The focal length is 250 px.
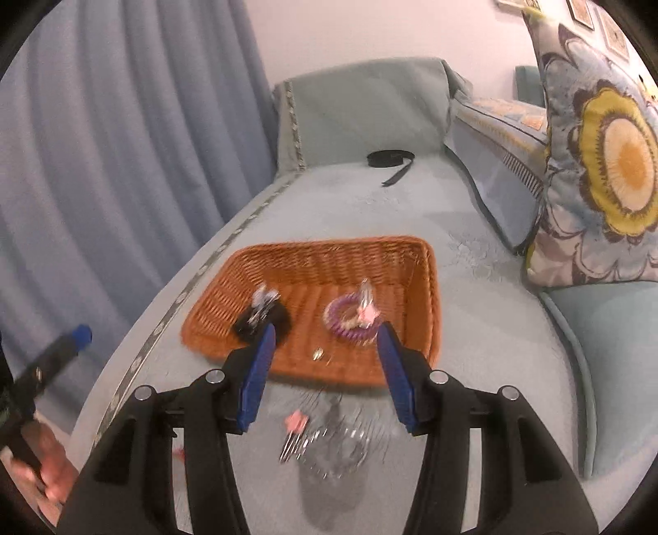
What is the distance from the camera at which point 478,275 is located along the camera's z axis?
330mm

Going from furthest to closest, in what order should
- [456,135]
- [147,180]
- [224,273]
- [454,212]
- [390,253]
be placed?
[456,135], [147,180], [454,212], [224,273], [390,253]

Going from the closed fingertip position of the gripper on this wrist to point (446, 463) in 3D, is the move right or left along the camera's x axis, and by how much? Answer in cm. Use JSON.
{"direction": "right", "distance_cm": 2.7}

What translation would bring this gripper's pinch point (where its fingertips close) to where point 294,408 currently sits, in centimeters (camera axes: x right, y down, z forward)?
(-3.5, 10.9, 10.4)

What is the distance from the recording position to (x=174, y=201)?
638 mm

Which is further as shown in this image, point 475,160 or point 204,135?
point 204,135

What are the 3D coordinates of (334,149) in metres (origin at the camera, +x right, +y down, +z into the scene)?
(0.032, -0.504, 1.003)

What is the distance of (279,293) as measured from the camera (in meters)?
0.370

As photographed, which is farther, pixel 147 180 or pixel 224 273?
pixel 147 180

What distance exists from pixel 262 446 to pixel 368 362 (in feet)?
0.465

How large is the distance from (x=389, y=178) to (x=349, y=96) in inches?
19.23

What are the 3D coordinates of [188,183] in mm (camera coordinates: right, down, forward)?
(-446, -270, 696)

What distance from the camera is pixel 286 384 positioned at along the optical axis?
25.8 cm

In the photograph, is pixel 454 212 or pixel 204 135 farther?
pixel 204 135

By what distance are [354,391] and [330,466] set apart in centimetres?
8.3

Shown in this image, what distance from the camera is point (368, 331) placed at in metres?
0.256

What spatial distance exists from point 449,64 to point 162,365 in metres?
1.443

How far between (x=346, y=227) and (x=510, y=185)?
34.9cm

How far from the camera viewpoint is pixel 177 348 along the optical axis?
336mm

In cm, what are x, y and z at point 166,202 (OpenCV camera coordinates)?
(-46.2, -18.5, 60.5)

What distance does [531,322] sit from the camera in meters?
0.244

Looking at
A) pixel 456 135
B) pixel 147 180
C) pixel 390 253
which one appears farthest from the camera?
pixel 456 135

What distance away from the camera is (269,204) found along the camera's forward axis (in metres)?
0.771

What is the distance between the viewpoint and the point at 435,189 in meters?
0.604

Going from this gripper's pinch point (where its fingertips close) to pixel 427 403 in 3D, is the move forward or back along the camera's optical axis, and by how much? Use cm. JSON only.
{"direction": "back", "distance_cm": 6.3}

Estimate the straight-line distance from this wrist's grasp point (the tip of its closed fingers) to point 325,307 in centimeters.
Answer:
19.6

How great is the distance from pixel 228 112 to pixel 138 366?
940mm
